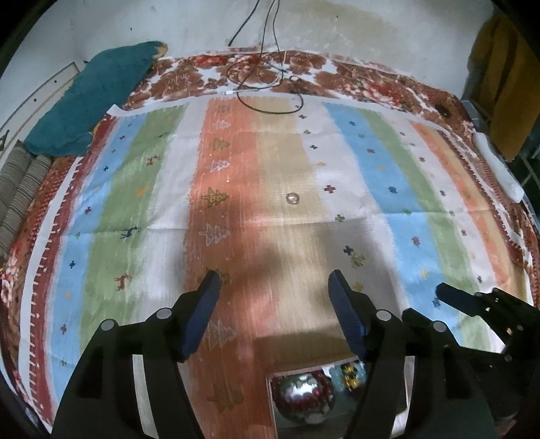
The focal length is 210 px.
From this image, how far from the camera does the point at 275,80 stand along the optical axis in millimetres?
565

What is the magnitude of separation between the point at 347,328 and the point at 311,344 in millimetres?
165

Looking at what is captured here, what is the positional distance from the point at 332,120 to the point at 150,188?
0.446 metres

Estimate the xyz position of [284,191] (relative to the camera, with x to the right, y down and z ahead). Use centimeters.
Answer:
(1.7, -5.1, 33.3)

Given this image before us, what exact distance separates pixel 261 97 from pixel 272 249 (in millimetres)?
441

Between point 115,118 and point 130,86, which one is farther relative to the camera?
point 130,86

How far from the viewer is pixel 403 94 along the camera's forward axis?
2.063 feet

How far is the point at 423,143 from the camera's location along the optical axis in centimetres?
49.5

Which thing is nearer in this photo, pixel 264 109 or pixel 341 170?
pixel 341 170

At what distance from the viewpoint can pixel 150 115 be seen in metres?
0.441

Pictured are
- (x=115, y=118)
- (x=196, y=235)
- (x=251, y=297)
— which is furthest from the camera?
(x=115, y=118)

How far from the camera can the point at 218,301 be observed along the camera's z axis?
9.11 inches

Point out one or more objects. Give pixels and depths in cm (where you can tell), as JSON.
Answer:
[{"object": "red bead bracelet", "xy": [303, 397]}, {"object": "teal pillow", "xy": [94, 98]}, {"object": "yellow garment", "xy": [503, 84]}, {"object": "small metal tin", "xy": [271, 402], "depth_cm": 13.3}, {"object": "striped cloth", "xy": [371, 162], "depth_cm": 39.7}]

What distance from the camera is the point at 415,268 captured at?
0.907 ft

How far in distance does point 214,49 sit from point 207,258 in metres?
0.850

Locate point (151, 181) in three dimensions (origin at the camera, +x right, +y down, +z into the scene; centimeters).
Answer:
(-21.9, -7.5, 32.2)

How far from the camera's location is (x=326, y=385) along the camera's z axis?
18.6 cm

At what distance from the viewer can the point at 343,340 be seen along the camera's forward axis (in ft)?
0.727
